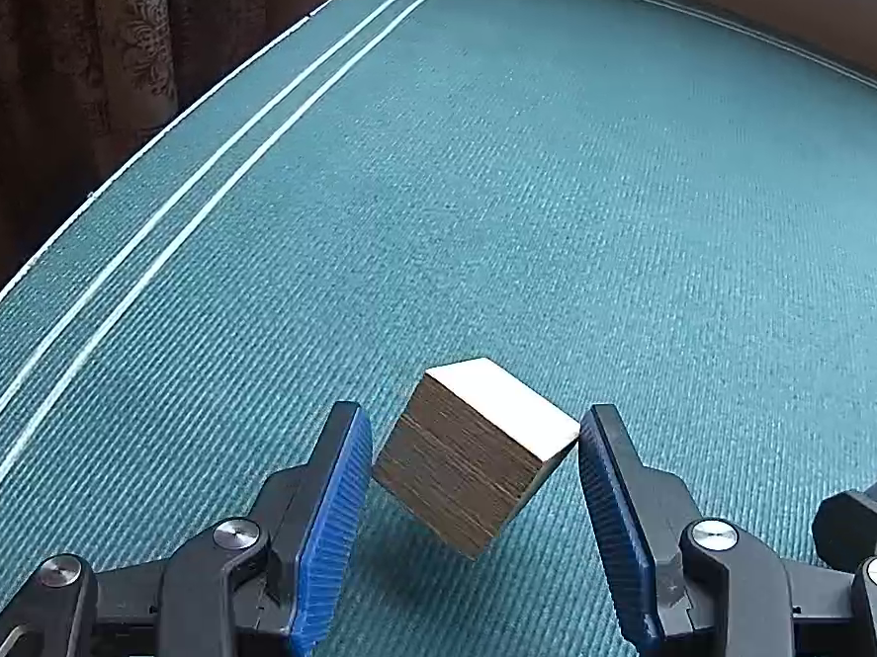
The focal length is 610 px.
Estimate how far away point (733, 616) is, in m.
0.060
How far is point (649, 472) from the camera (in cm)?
9.6
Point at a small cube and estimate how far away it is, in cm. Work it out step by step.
Pixel: (475, 468)
Opposite edges: (409, 397), (530, 498)
Apparent size = sqrt((530 - 409)^2 + (498 - 397)^2) = 158 px
Physical size ≈ 3.2 cm
Distance = focal length * physical size / apparent size = 610 * 3.2 / 158 = 12.4 cm
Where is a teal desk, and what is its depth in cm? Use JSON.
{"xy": [667, 204], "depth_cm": 23.1}
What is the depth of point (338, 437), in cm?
11.0
